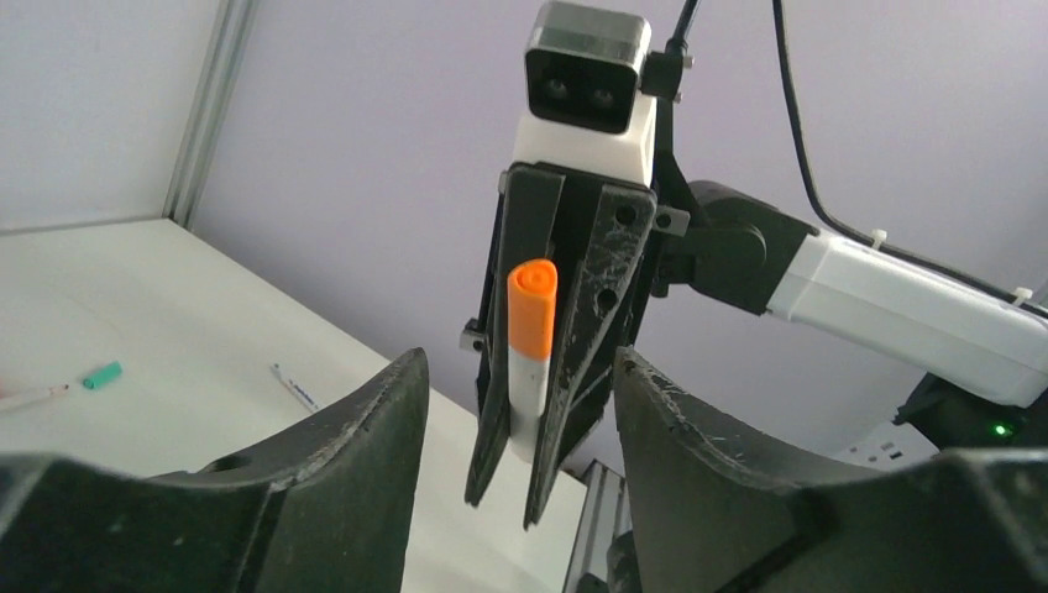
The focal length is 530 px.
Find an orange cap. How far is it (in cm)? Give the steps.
Position in the image: (533, 277)
Opposite edges: (508, 307), (554, 310)
Span in the image = sqrt((554 - 508)^2 + (310 - 307)^2) = 46 px
Physical span: about 1.2 cm
Distance from the camera = focal length * physical span / span in the image = 530 * 1.2 / 46 = 13.8 cm
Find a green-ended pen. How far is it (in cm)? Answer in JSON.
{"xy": [106, 373], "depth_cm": 47.5}
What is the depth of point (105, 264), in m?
0.607
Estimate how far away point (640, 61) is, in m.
0.182
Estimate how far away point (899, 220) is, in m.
0.599
